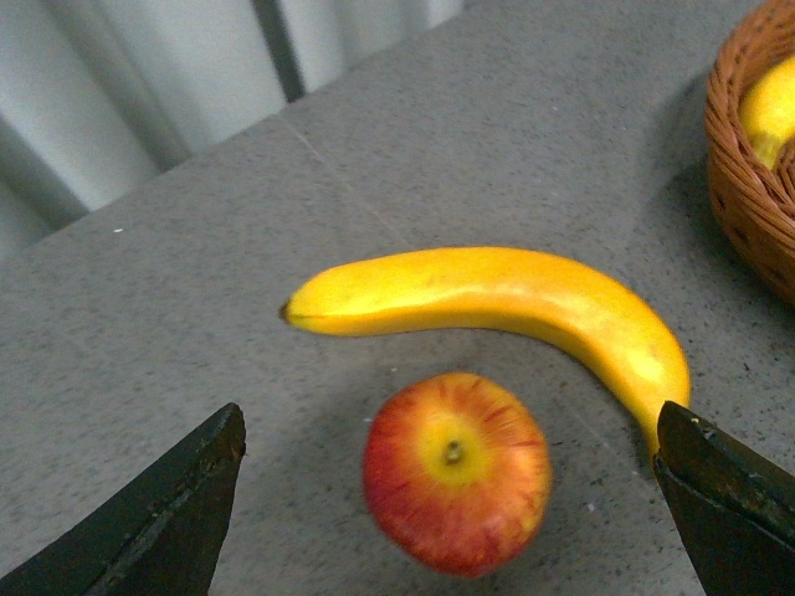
The brown wicker basket at (752, 198): lateral and vertical shift needed to align the TCP? [inches] Count right and up as positive.

5.5, 0.2

Left or right of the gripper: the banana at (544, 297)?

right

How far should I advance the hand so its fingertips are level with the brown wicker basket at (752, 198)? [inches]

4.8

How far in front of the end effector tip, along its axis, is the banana at (544, 297)? [inches]

4.3

